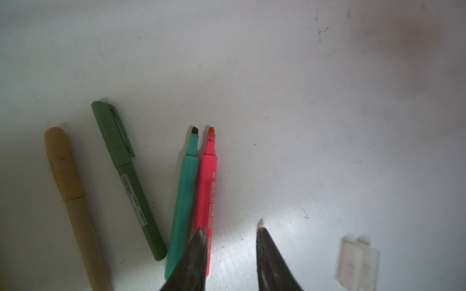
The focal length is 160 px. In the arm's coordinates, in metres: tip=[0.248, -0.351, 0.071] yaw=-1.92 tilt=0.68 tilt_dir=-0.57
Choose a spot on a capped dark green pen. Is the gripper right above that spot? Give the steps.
Capped dark green pen: at (126, 176)
Where the gripper would land: (221, 215)
Error right in the picture: about -0.081 m
Error up in the picture: about 0.032 m
Picture right, in the arm's axes = (cos(yaw), sin(yaw)) = (cos(-1.92), sin(-1.92)) = (-0.342, -0.940)
Picture up, in the arm's axes = (-sin(yaw), cos(yaw)) = (0.940, -0.342)
Move = error right * picture right + error up * picture up = -0.081 * (-0.342, -0.940) + 0.032 * (0.940, -0.342) = (0.058, 0.065) m
Target = tip + move = (0.248, -0.351) + (0.058, 0.065) = (0.306, -0.286) m
Distance to move = sqrt(0.058^2 + 0.065^2) = 0.087 m
Lined up (within 0.02 m)? 0.087 >= 0.02, so no
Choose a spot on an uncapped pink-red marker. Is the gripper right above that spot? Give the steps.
Uncapped pink-red marker: at (208, 191)
Where the gripper would land: (221, 215)
Error right in the picture: about -0.014 m
Error up in the picture: about 0.020 m
Picture right, in the arm's axes = (cos(yaw), sin(yaw)) = (cos(-1.92), sin(-1.92)) = (-0.342, -0.940)
Picture up, in the arm's axes = (-sin(yaw), cos(yaw)) = (0.940, -0.342)
Move = error right * picture right + error up * picture up = -0.014 * (-0.342, -0.940) + 0.020 * (0.940, -0.342) = (0.024, 0.006) m
Target = tip + move = (0.248, -0.351) + (0.024, 0.006) = (0.272, -0.345) m
Distance to move = sqrt(0.024^2 + 0.006^2) = 0.025 m
Lined up (within 0.02 m)? 0.025 >= 0.02, so no
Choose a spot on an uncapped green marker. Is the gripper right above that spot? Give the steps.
Uncapped green marker: at (184, 201)
Where the gripper would land: (221, 215)
Error right in the picture: about -0.034 m
Error up in the picture: about 0.013 m
Picture right, in the arm's axes = (cos(yaw), sin(yaw)) = (cos(-1.92), sin(-1.92)) = (-0.342, -0.940)
Picture up, in the arm's axes = (-sin(yaw), cos(yaw)) = (0.940, -0.342)
Move = error right * picture right + error up * picture up = -0.034 * (-0.342, -0.940) + 0.013 * (0.940, -0.342) = (0.024, 0.028) m
Target = tip + move = (0.248, -0.351) + (0.024, 0.028) = (0.272, -0.323) m
Distance to move = sqrt(0.024^2 + 0.028^2) = 0.037 m
Lined up (within 0.02 m)? 0.037 >= 0.02, so no
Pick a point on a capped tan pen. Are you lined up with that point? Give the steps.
Capped tan pen: at (68, 196)
Where the gripper would land: (221, 215)
Error right in the picture: about -0.123 m
Error up in the picture: about 0.018 m
Picture right, in the arm's axes = (cos(yaw), sin(yaw)) = (cos(-1.92), sin(-1.92)) = (-0.342, -0.940)
Picture up, in the arm's axes = (-sin(yaw), cos(yaw)) = (0.940, -0.342)
Move = error right * picture right + error up * picture up = -0.123 * (-0.342, -0.940) + 0.018 * (0.940, -0.342) = (0.059, 0.109) m
Target = tip + move = (0.248, -0.351) + (0.059, 0.109) = (0.307, -0.242) m
Distance to move = sqrt(0.059^2 + 0.109^2) = 0.124 m
Lined up (within 0.02 m)? 0.124 >= 0.02, so no
